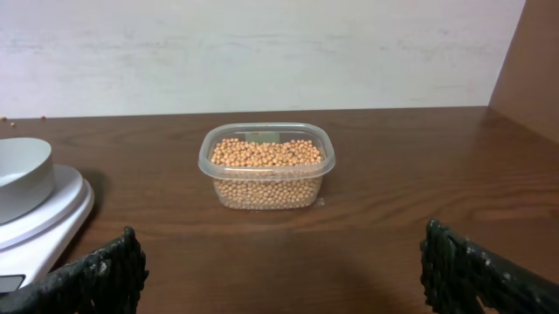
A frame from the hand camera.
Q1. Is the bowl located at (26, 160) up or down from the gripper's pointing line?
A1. down

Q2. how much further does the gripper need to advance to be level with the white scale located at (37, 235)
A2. 15.3cm

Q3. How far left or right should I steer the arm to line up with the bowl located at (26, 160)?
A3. 29.7cm to the left

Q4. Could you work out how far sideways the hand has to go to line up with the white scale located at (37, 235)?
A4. 24.5cm to the left

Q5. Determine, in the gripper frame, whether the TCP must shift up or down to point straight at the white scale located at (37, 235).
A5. down

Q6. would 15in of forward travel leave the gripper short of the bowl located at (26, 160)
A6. no

